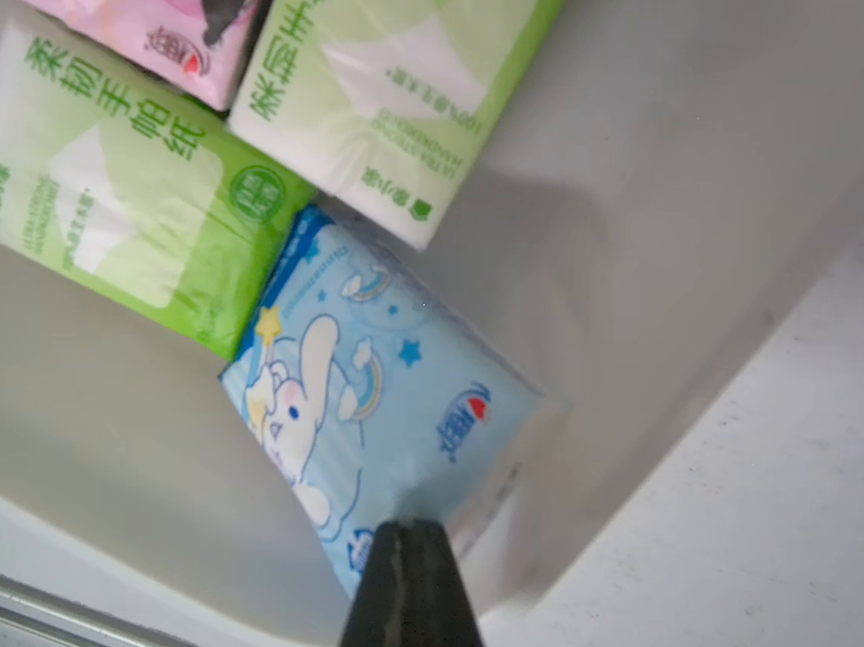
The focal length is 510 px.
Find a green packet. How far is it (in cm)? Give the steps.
Position in the image: (116, 186)
Edge pixels: (73, 280), (170, 91)
Size in pixels = sqrt((170 - 73)^2 + (280 - 91)^2) = 212 px
Actual size: about 5.1 cm
Distance from the camera = focal length * actual size / size in pixels = 510 * 5.1 / 212 = 12.3 cm
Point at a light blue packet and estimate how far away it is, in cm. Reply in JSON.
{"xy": [391, 415], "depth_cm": 10.1}
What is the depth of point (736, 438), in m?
0.15
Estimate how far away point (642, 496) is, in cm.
16.5
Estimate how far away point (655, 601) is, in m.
0.18
